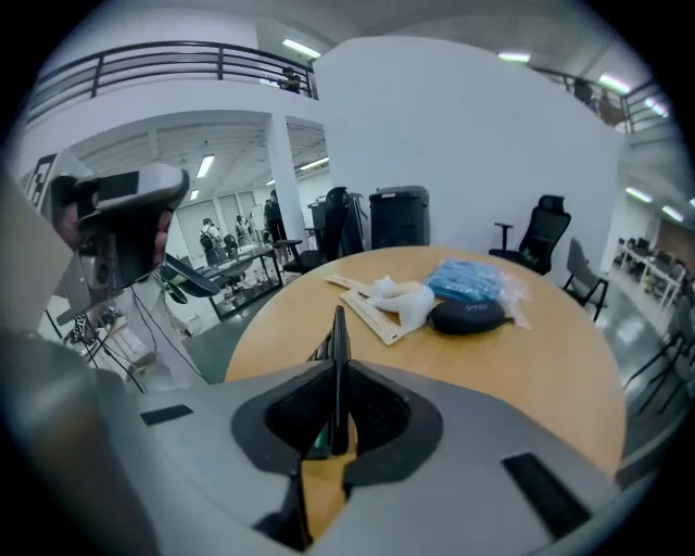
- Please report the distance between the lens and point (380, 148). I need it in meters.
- That's 1.778 meters.
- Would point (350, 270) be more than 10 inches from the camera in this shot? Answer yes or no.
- yes
